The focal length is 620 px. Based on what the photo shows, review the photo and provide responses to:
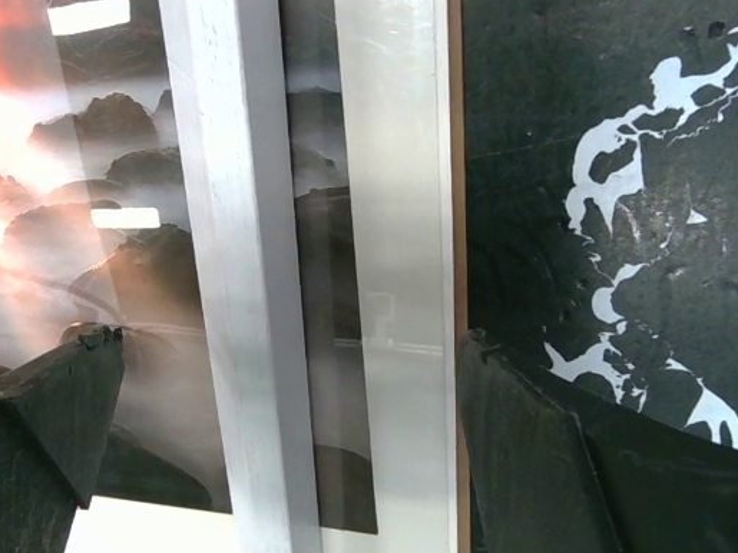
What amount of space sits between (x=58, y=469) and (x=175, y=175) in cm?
8.5

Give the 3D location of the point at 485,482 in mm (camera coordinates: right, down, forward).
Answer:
(23, 41, 125)

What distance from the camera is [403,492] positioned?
19.2cm

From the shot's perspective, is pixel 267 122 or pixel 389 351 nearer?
pixel 267 122

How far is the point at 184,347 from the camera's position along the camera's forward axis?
0.186m

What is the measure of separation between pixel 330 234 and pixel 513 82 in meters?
0.058

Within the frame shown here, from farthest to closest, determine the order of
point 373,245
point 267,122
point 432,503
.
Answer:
point 432,503
point 373,245
point 267,122

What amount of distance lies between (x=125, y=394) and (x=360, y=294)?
90 mm

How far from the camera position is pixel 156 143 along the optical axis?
162 mm

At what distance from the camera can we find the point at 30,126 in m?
0.167

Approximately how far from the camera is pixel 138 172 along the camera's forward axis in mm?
167

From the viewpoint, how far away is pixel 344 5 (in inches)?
5.55

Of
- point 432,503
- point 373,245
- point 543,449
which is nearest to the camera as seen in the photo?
point 543,449

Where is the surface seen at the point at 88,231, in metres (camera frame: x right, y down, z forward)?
(-0.083, -0.013, 0.177)

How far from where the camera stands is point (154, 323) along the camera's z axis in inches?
7.29

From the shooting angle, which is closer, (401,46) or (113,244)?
(401,46)

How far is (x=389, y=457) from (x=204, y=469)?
2.51 inches

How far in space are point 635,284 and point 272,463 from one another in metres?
0.105

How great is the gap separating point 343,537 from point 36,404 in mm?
132

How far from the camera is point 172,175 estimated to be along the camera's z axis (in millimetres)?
165

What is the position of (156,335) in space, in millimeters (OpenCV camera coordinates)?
(-66, 18, 187)

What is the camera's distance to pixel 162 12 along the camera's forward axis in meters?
0.134

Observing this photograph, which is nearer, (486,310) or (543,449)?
(543,449)
